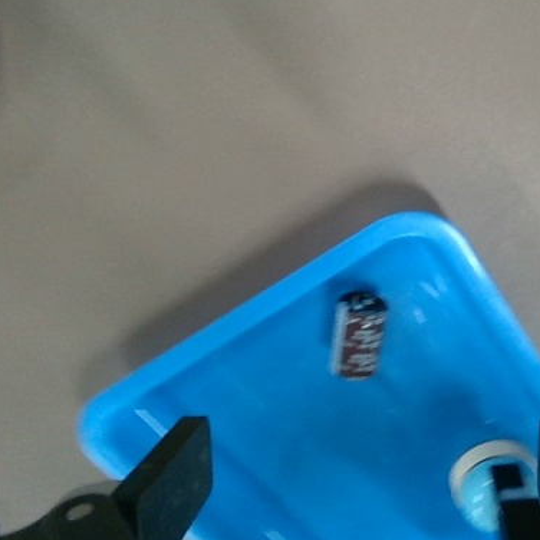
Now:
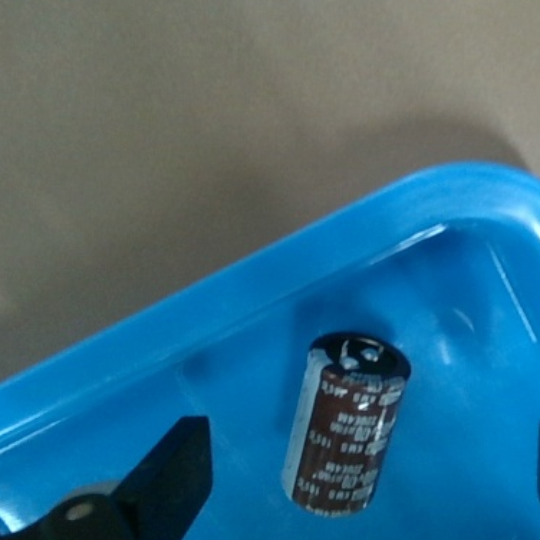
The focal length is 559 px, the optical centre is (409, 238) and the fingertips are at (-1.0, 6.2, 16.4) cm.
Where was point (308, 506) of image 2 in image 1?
[343, 377]
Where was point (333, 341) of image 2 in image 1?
[349, 296]
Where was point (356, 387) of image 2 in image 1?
[363, 317]
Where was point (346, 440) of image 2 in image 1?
[360, 342]
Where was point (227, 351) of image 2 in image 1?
[295, 308]
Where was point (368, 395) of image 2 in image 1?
[369, 320]
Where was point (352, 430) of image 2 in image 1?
[363, 338]
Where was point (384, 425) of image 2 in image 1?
[378, 334]
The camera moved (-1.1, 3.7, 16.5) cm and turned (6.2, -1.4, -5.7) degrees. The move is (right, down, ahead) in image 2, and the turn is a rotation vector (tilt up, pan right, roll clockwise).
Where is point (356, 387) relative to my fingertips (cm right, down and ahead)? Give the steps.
In image 1: (363, 317)
Lens distortion: small
Corrected for the turn = (363, 317) rotated by (-6.2, 1.4, 5.7) degrees = (365, 375)
Disparity in y = 375 - 387 = -12 px
Pixels from centre = 375 - 238 = 137 px
Depth = (focal length * move down - pixels from centre * move ahead) / disparity = (559 * 3.7 - 137 * 16.5) / (-12) = (2068.3 - 2260.5) / (-12) = -192.2 / (-12) = 16.0 cm
Right of the camera = (x - centre x) * depth / focal length = (356 - 409) * 16.0 / 559 = -1.5 cm
Down from the camera = (y - centre y) * depth / focal length = (387 - 238) * 16.0 / 559 = 4.3 cm
Offset = (right, down, depth) - fingertips = (-1.5, 4.3, 16.0) - (-1.0, 6.2, 16.4) = (-0.5, -1.9, -0.4) cm
Between the fingers? no
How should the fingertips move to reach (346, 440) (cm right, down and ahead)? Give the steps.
In image 1: (360, 342)
Lens distortion: small
Corrected for the turn = (360, 342) rotated by (-6.2, 1.4, 5.7) degrees = (359, 401)
Disparity in y = 401 - 440 = -39 px
Pixels from centre = 401 - 238 = 163 px
Depth = (focal length * move down - pixels from centre * move ahead) / disparity = (559 * 3.7 - 163 * 16.5) / (-39) = (2068.3 - 2689.5) / (-39) = -621.2 / (-39) = 15.9 cm
Right of the camera = (x - centre x) * depth / focal length = (346 - 409) * 15.9 / 559 = -1.8 cm
Down from the camera = (y - centre y) * depth / focal length = (440 - 238) * 15.9 / 559 = 5.7 cm
Offset = (right, down, depth) - fingertips = (-1.8, 5.7, 15.9) - (-1.0, 6.2, 16.4) = (-0.8, -0.5, -0.5) cm
Between the fingers? yes
